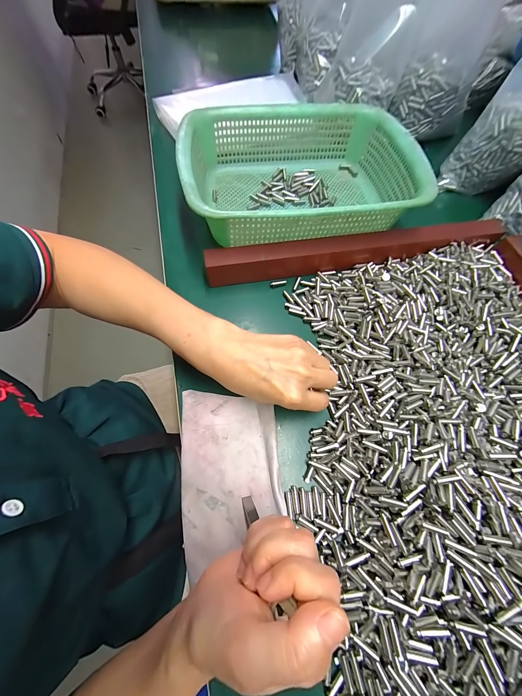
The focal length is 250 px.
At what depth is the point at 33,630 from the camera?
146 millimetres

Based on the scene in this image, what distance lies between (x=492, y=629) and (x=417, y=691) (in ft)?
0.217

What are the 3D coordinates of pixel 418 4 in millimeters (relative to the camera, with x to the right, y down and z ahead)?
(222, -486, 358)

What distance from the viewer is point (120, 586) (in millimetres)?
277

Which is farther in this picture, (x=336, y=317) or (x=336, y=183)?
(x=336, y=183)

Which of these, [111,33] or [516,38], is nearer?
[516,38]

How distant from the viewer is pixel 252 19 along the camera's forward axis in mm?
711

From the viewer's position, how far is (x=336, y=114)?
0.371 metres

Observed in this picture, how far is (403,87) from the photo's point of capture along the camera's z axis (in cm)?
41.6

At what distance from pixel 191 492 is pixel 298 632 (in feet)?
0.447

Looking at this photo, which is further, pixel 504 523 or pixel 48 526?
pixel 504 523

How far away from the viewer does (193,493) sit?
0.732ft

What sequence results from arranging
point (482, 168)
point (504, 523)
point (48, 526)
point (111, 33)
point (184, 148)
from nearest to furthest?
point (48, 526)
point (504, 523)
point (184, 148)
point (482, 168)
point (111, 33)

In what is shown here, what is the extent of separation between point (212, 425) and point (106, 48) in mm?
2548

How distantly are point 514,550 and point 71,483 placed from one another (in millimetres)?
335

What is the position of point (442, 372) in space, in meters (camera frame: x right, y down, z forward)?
(0.182, 0.025, 0.255)

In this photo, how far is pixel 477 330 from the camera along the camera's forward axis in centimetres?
28.3

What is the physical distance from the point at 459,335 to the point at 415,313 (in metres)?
0.061

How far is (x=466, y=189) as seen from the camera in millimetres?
419

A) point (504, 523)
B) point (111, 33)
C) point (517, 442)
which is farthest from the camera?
point (111, 33)

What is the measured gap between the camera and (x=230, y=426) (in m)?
0.249

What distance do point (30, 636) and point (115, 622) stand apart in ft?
0.601

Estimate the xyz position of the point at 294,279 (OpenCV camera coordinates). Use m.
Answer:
(0.043, -0.089, 0.332)
